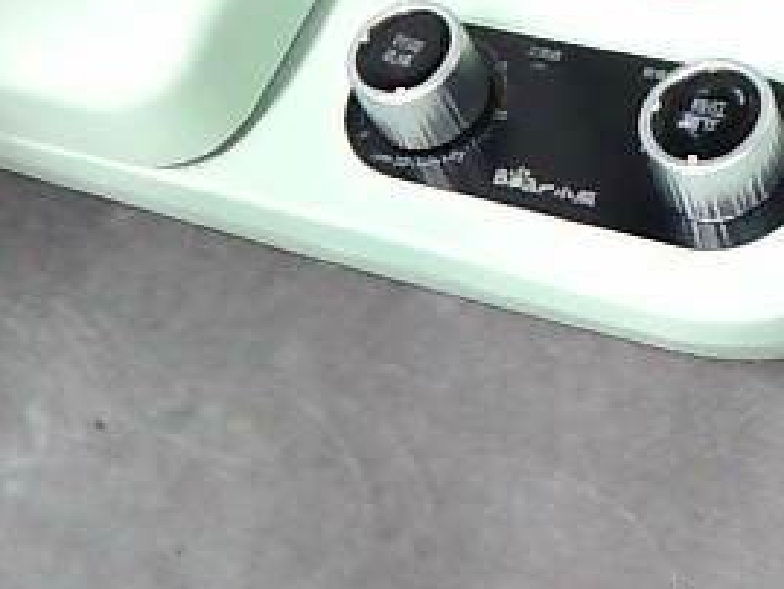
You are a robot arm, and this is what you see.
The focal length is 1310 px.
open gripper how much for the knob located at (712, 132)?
roughly 3.2 cm
